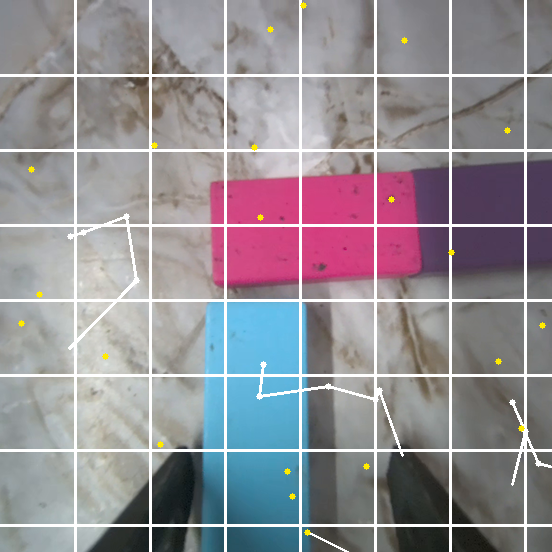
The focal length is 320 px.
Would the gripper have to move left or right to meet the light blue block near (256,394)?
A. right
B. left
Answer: B
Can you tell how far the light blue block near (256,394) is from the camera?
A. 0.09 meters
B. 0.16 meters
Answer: A
